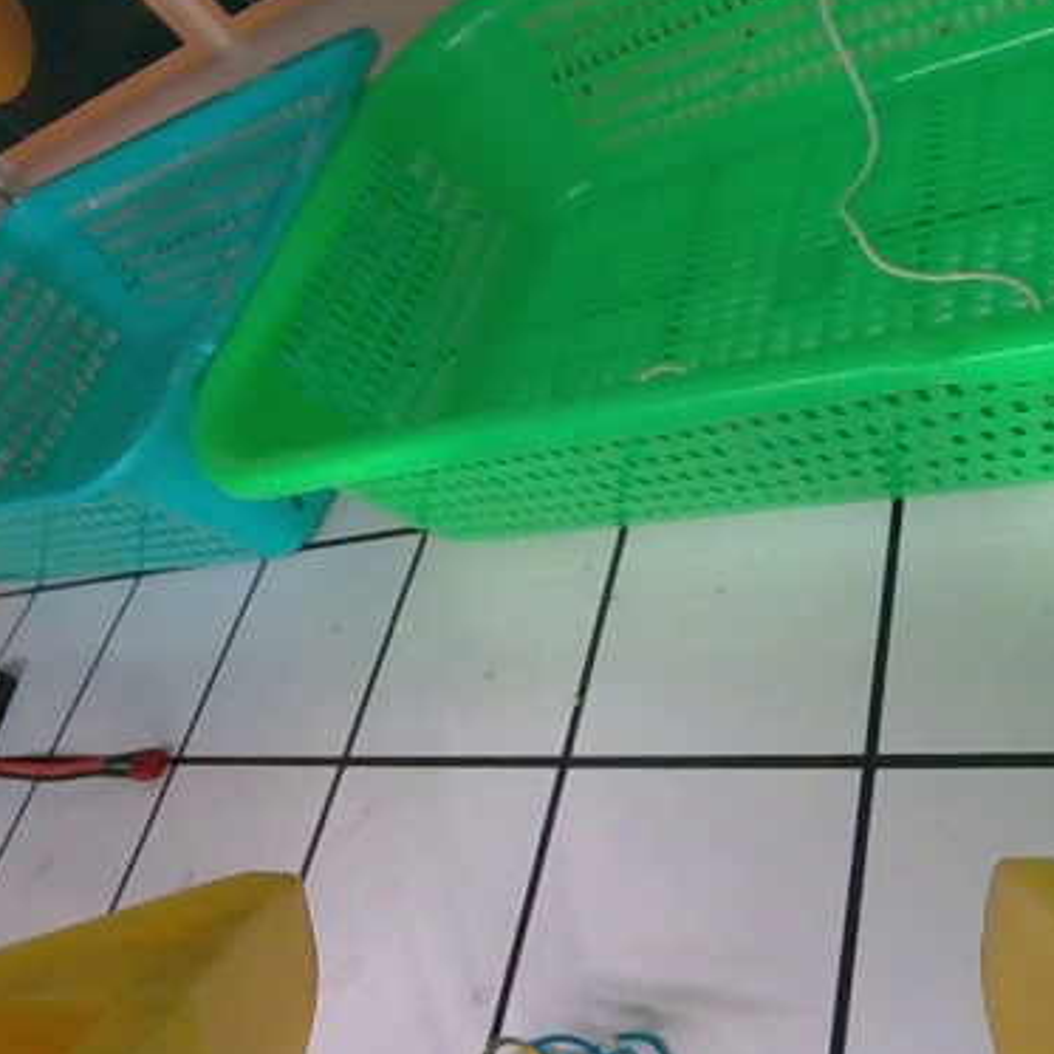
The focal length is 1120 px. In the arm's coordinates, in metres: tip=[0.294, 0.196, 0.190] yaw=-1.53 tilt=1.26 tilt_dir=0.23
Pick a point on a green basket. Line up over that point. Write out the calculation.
Green basket: pixel (572, 292)
Going straight down, the gripper lands: below the picture
Offset right in the picture ≈ -0.121 m
Offset up in the picture ≈ 0.360 m
Picture right, in the arm's axes = (cos(yaw), sin(yaw)) = (cos(-1.53), sin(-1.53)) = (0.041, -0.999)
Picture up, in the arm's axes = (-sin(yaw), cos(yaw)) = (0.999, 0.041)
Move = offset right × picture right + offset up × picture up = -0.121 × (0.041, -0.999) + 0.360 × (0.999, 0.041) = (0.355, 0.136) m
Target = tip + move = (0.294, 0.196) + (0.355, 0.136) = (0.649, 0.332) m
Length of the move = √(0.355² + 0.136²) = 0.380 m
Lined up already (within 0.02 m)? 0.380 ≥ 0.02, so no
